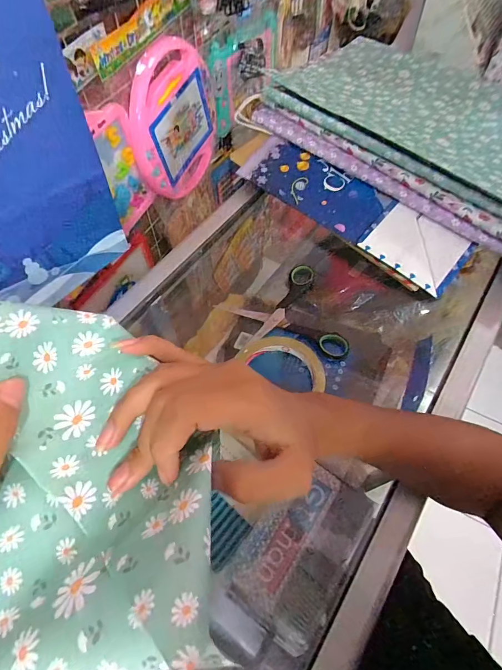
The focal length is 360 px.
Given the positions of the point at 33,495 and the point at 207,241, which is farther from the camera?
the point at 207,241

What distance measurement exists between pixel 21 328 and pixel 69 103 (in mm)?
300

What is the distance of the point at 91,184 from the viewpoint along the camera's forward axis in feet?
1.385

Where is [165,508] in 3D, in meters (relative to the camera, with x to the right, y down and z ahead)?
(-0.038, 0.078, 0.159)

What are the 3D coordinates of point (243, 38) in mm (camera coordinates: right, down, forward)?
(-17, -666, 799)

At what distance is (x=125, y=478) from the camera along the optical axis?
0.172 m

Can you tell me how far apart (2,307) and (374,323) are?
0.496 meters

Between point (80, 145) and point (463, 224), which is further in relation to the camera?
point (463, 224)

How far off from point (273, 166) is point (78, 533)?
494 mm

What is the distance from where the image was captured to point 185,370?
0.191 m

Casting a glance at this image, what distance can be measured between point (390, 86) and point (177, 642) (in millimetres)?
731

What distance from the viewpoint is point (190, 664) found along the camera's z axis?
0.118m

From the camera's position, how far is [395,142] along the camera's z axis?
1.503 ft

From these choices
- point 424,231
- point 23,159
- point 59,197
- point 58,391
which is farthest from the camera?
point 424,231

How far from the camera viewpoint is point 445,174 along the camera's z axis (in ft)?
1.434

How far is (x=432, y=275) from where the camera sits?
0.431 m

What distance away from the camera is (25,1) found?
297 millimetres

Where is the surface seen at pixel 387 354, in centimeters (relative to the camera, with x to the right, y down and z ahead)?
(20.6, 2.9, 53.8)

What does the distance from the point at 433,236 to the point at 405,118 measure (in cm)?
21.6

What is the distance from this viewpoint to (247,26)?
0.793 m

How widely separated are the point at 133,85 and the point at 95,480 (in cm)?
66.8

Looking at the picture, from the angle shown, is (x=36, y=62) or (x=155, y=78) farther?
(x=155, y=78)

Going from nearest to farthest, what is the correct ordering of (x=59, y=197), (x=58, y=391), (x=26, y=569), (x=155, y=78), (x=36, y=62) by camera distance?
1. (x=26, y=569)
2. (x=58, y=391)
3. (x=36, y=62)
4. (x=59, y=197)
5. (x=155, y=78)
